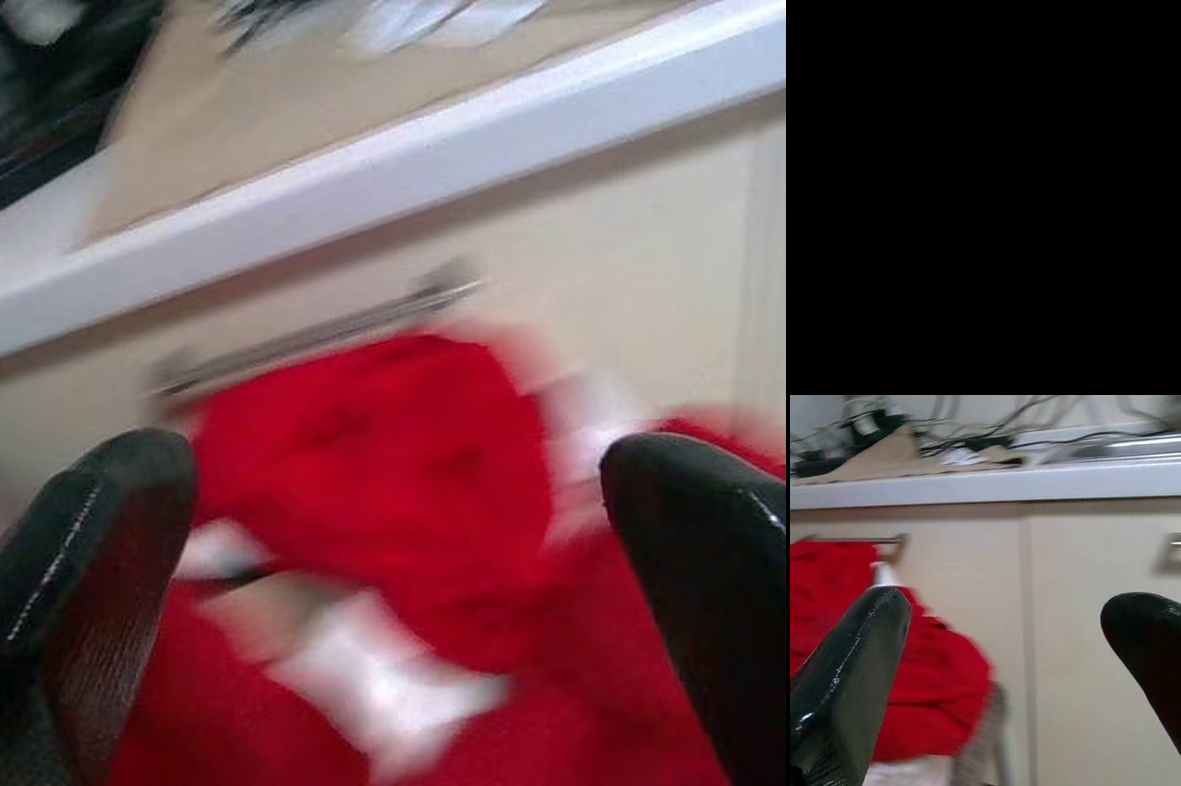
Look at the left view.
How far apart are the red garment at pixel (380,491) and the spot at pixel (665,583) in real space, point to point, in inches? 8.3 in
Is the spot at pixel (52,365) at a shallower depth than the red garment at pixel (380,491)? nope
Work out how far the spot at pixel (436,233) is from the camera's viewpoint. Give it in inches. 14.8 in
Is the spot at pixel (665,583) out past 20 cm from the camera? nope
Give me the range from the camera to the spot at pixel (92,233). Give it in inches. 15.1 in
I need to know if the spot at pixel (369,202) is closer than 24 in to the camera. yep
